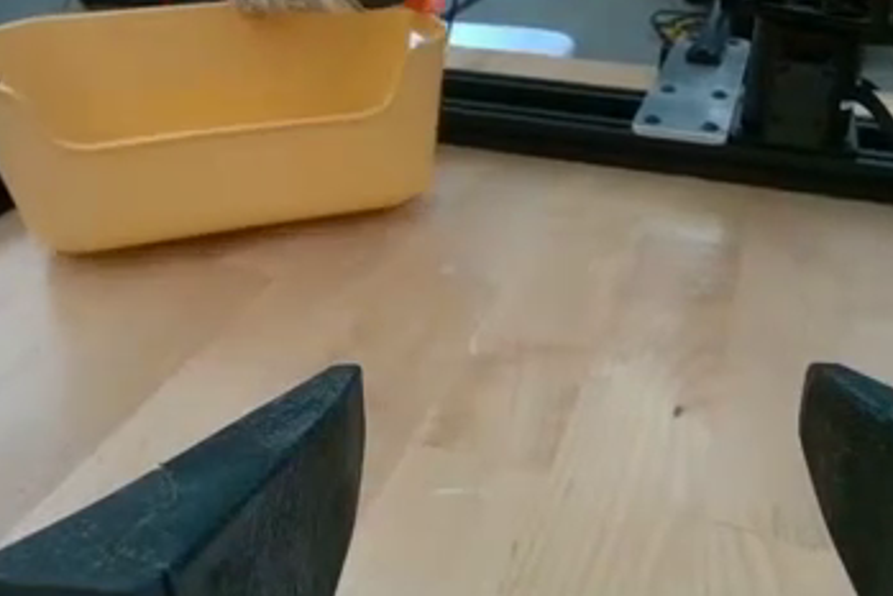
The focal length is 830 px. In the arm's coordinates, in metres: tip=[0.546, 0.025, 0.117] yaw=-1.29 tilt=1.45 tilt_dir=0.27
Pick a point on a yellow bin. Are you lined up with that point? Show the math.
Yellow bin: pixel (200, 108)
Going straight down, the gripper lands: below the image
Offset right in the image: about -0.175 m
Offset up in the image: about 0.340 m
Image right, in the arm's axes = (cos(yaw), sin(yaw)) = (cos(-1.29), sin(-1.29)) = (0.277, -0.961)
Image up, in the arm's axes = (-sin(yaw), cos(yaw)) = (0.961, 0.277)
Move = offset right * image right + offset up * image up = -0.175 * (0.277, -0.961) + 0.340 * (0.961, 0.277) = (0.278, 0.262) m
New position = tip + move = (0.546, 0.025) + (0.278, 0.262) = (0.824, 0.287) m
Length of the move = sqrt(0.278^2 + 0.262^2) = 0.382 m
Lined up (within 0.02 m)? 0.382 >= 0.02, so no
